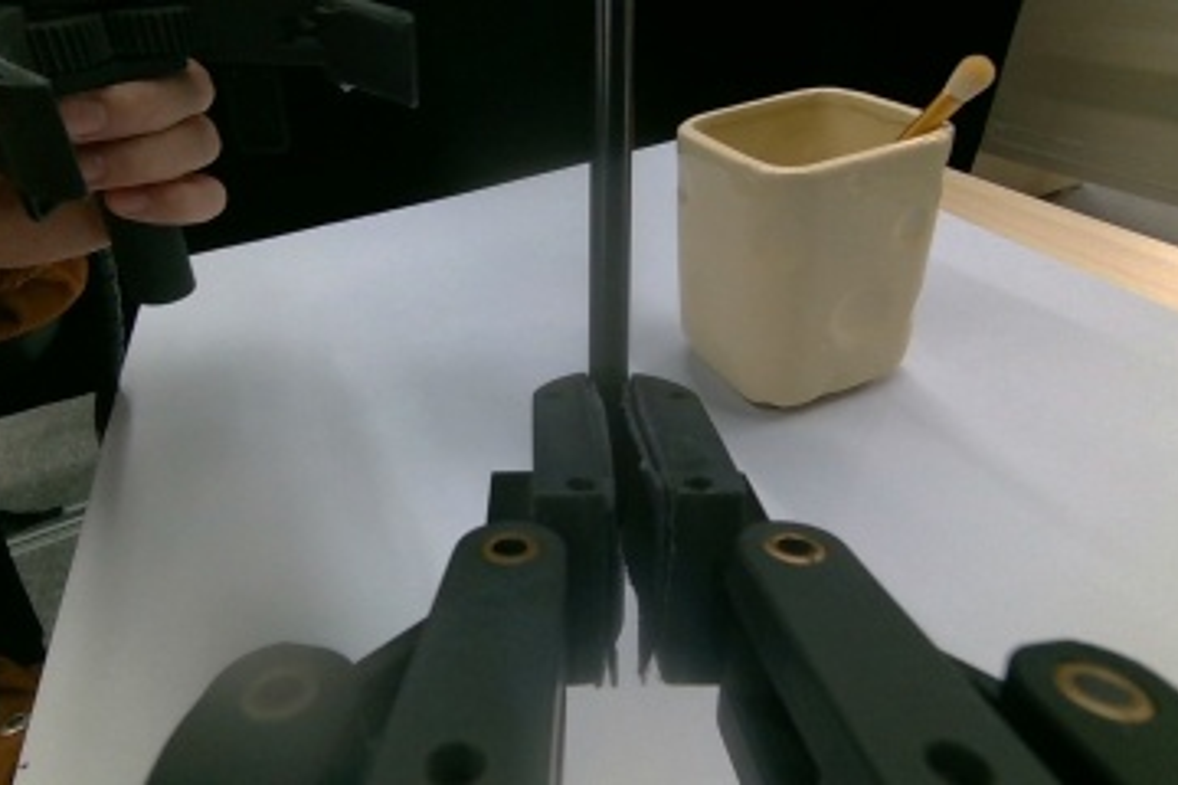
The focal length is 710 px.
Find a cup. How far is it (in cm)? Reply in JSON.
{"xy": [809, 194], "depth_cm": 24.4}
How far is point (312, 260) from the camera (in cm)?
50.5
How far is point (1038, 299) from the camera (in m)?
0.35
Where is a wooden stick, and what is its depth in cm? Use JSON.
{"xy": [973, 76], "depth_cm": 23.9}
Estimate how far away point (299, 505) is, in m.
0.30
